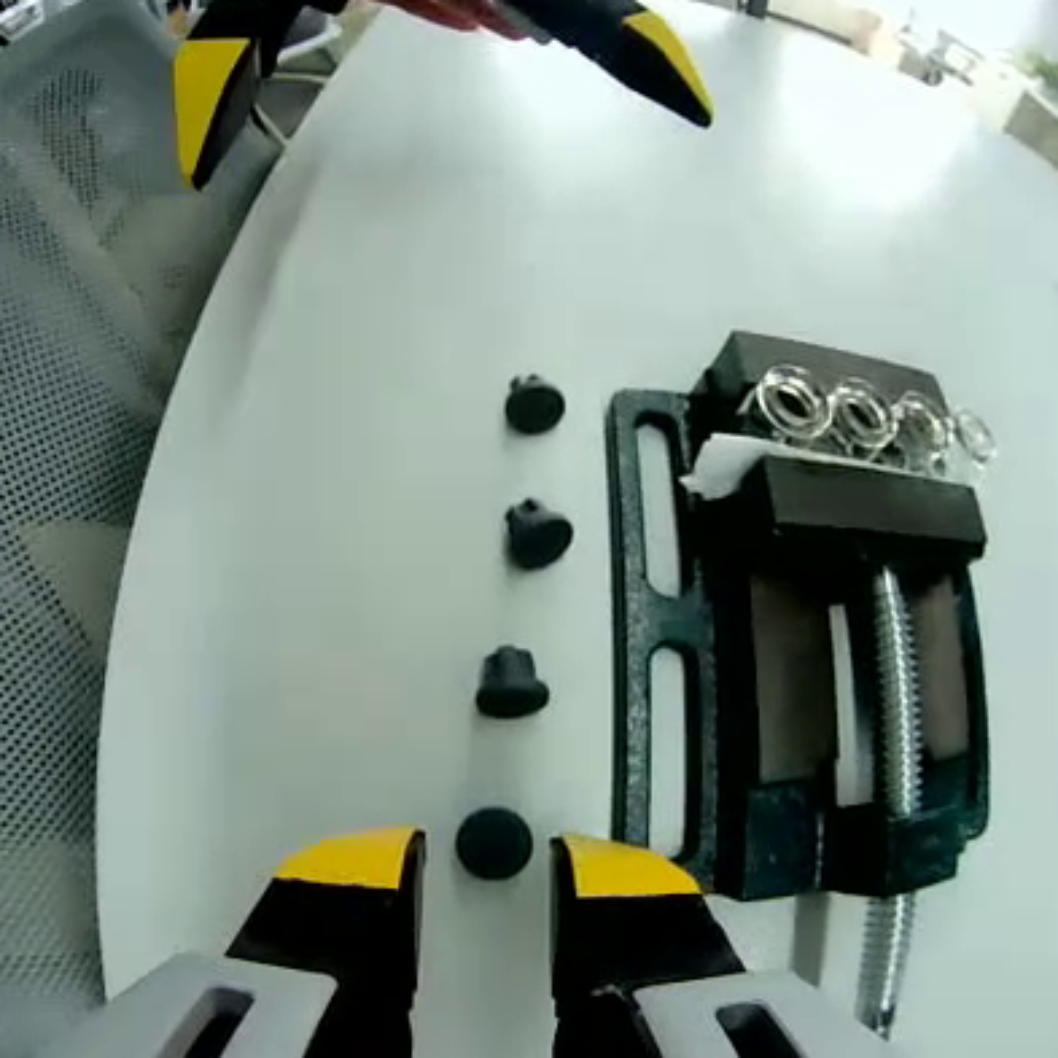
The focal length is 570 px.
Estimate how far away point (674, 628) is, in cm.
14.8
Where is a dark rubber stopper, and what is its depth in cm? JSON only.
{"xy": [494, 838], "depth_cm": 12.6}
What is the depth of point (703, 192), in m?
0.227
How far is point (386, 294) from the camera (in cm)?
20.2
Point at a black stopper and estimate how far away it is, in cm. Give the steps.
Location: (537, 529)
Endpoints: (509, 510), (557, 558)
Span in pixels = sqrt((557 - 509)^2 + (558 - 510)^2) = 68 px
True span: about 1.8 cm
Distance from the camera = focal length * true span / span in pixels = 570 * 1.8 / 68 = 15.1 cm
